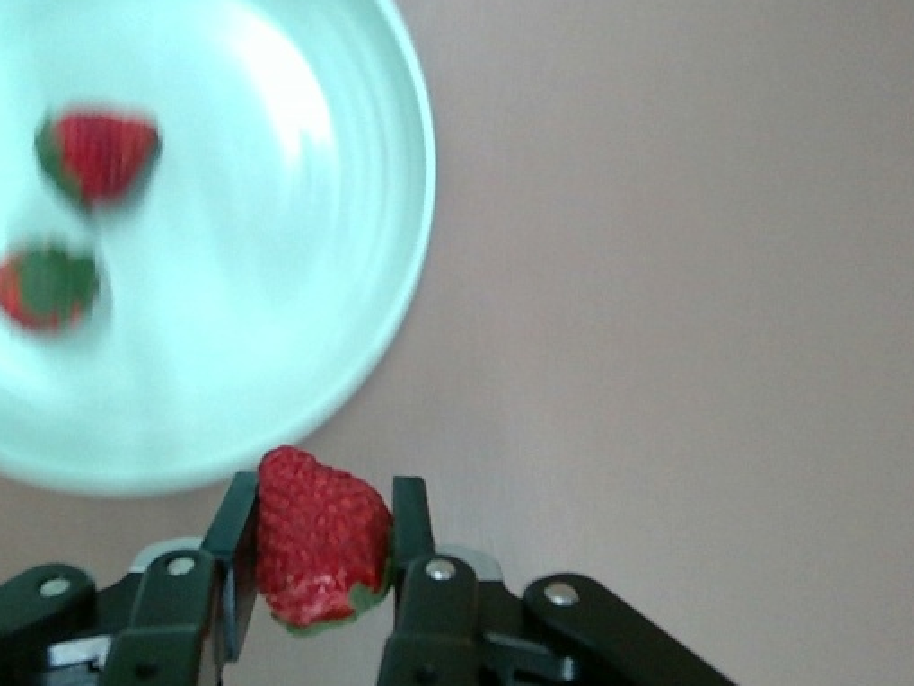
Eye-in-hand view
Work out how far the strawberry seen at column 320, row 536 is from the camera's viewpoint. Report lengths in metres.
Roughly 0.129 m.
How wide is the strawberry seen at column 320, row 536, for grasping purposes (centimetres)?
Something like 2.6 cm.
